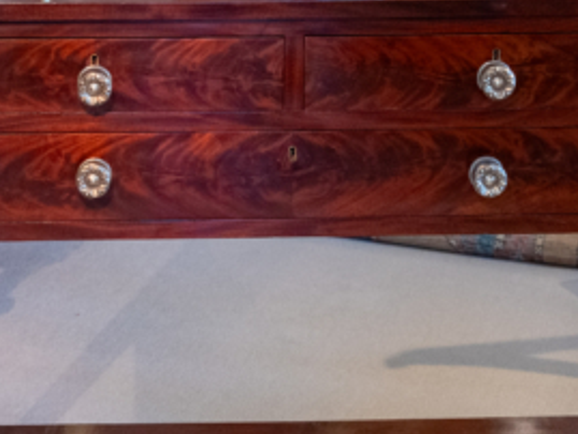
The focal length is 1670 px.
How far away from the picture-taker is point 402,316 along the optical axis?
10.1ft

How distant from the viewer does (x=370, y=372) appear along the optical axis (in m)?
2.85

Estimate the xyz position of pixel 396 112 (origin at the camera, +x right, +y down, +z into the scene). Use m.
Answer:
(0.12, -0.11, 1.79)

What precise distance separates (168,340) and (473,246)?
71 cm

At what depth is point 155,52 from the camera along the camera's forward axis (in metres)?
1.76

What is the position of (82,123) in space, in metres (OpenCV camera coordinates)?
(-0.22, -0.10, 1.78)

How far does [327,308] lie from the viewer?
10.2ft

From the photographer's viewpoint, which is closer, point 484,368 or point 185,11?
point 185,11

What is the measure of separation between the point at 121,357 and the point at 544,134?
1269 mm

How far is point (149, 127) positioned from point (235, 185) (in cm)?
11

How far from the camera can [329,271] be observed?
129 inches

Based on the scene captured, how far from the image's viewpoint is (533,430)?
2338mm

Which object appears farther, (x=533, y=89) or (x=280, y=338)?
(x=280, y=338)

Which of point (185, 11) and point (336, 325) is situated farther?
point (336, 325)

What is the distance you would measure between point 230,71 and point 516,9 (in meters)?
0.31

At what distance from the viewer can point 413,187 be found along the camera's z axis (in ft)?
5.96

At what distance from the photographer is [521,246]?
329 centimetres

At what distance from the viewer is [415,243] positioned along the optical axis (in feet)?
11.2

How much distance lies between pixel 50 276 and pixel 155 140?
4.91 ft

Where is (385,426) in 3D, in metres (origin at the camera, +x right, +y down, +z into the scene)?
(0.14, 0.29, 2.35)

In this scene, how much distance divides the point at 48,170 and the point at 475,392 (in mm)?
1194
